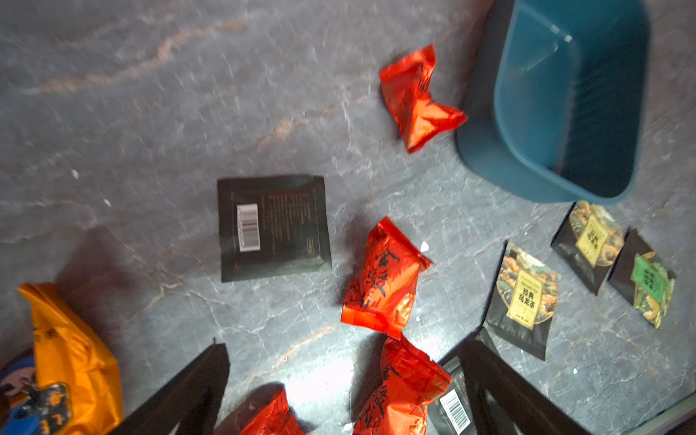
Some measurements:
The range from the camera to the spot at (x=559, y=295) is 10.7 inches.
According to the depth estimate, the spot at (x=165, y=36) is 8.1 inches from the camera.
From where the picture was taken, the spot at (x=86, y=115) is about 7.3 inches away.
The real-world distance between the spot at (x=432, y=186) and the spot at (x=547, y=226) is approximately 5.9 inches.
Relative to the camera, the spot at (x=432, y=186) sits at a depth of 9.8 inches.
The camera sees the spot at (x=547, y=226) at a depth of 10.9 inches.
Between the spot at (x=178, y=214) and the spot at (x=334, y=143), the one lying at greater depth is the spot at (x=334, y=143).
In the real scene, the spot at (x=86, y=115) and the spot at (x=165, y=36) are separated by 3.4 inches, point to point.
